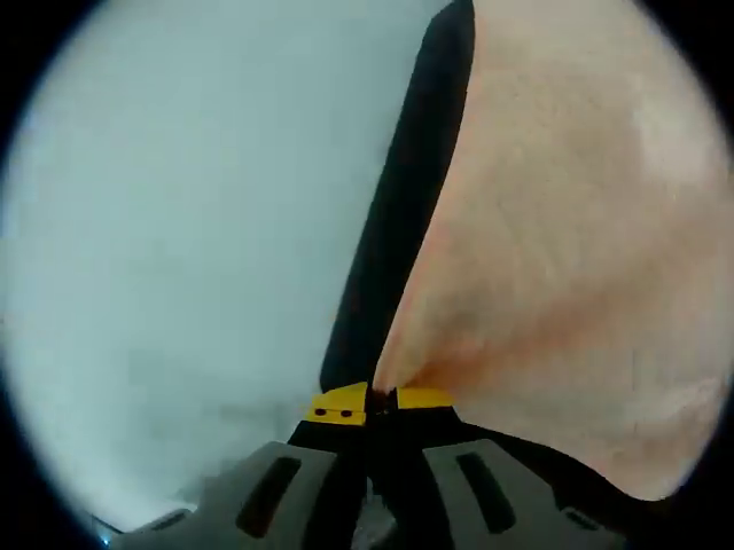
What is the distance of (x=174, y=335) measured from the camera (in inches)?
12.92

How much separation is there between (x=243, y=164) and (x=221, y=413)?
0.504 meters

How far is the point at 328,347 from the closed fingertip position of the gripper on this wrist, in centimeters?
37.6

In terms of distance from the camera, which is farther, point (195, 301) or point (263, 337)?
point (263, 337)

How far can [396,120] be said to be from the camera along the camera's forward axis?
0.469 metres

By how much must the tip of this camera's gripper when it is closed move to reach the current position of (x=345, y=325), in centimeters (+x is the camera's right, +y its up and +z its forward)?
(-4.8, -3.8, 31.1)

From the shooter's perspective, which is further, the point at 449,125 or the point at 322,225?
the point at 322,225

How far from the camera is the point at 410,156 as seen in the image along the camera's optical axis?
37.5 centimetres

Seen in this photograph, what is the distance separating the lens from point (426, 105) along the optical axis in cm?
36.6

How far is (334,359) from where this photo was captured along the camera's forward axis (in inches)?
17.53

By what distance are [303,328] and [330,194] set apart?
265 mm

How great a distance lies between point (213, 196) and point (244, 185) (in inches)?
2.33

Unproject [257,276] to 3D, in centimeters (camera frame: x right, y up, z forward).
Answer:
(-20.6, 0.1, 39.8)

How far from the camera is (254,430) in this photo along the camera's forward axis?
432 millimetres

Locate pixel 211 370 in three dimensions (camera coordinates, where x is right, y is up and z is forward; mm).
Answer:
(-317, -183, 373)

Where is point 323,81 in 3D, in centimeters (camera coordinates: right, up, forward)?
(-10.2, 40.4, 37.4)

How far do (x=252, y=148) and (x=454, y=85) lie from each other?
0.369m

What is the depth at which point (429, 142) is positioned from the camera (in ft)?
1.097

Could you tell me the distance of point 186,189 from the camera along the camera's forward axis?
0.303 m

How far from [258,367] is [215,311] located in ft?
0.468

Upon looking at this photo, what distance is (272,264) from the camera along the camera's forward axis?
1.340 feet

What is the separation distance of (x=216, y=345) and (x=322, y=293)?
237 millimetres

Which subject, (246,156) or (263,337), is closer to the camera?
(246,156)

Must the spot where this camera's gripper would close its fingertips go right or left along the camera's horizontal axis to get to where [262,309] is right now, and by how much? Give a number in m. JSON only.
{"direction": "left", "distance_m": 0.202}

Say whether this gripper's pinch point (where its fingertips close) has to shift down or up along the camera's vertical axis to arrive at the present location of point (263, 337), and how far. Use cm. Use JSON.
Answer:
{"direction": "down", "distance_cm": 6.4}
